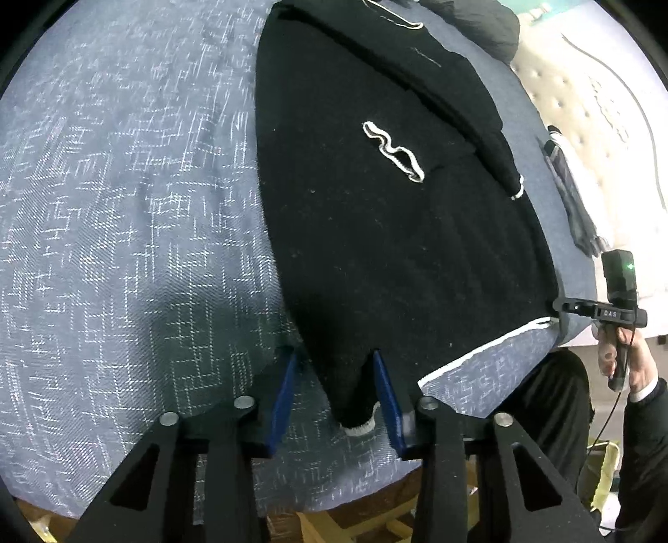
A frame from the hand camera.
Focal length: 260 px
In this image, the depth of the surface at (303, 121) is roughly 0.149 meters.
A straight line from the surface at (457, 234) to the surface at (498, 349) would be 0.122 meters long.
Comparing the surface at (271, 494) with the surface at (367, 144), the object at greater depth is the surface at (367, 144).
The surface at (306, 482) and the surface at (303, 121) are 0.223 meters apart.
